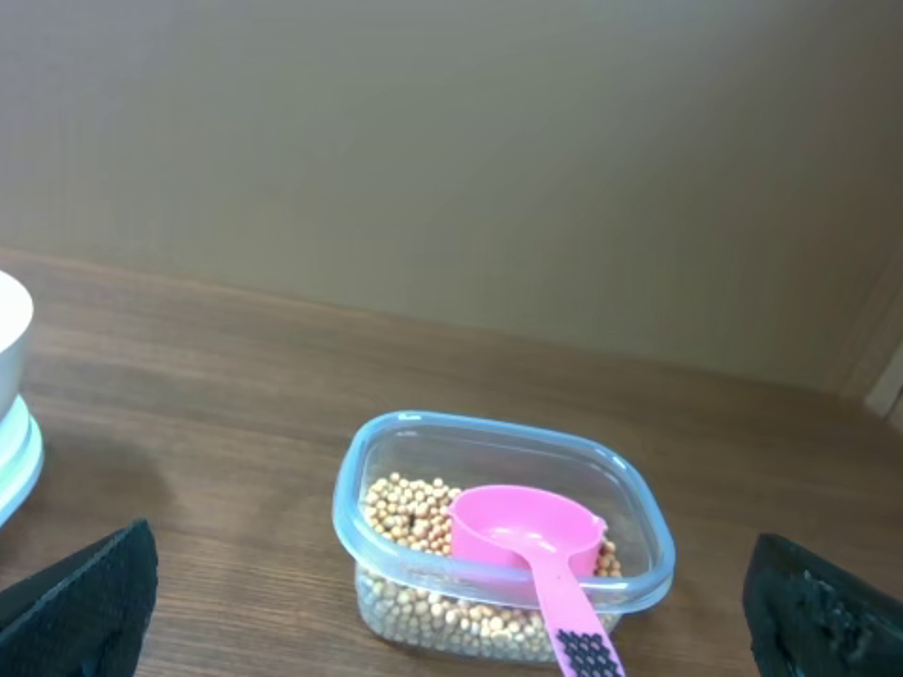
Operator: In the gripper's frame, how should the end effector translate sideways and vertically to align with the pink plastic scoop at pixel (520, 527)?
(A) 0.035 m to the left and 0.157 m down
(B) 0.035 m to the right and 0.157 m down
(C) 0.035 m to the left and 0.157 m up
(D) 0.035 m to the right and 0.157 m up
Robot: B
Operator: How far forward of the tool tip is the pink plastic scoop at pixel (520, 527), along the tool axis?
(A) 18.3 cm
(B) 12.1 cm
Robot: A
